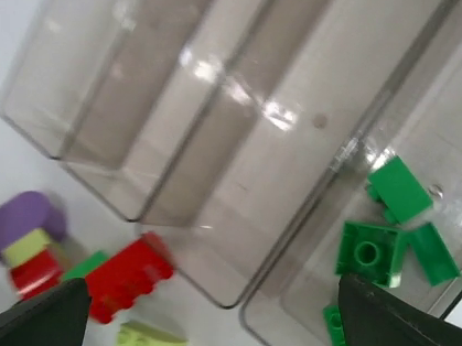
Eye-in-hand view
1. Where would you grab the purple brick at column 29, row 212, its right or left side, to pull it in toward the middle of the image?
Right
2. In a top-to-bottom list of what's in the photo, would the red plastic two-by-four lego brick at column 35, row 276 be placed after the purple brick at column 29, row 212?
Yes
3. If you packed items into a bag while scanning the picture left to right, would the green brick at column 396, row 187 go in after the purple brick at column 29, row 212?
Yes
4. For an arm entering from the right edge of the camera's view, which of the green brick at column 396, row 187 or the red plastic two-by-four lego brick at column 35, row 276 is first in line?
The green brick
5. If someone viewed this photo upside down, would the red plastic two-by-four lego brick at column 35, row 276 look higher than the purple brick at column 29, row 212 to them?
Yes
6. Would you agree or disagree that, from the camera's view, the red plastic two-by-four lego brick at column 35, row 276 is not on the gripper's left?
Disagree
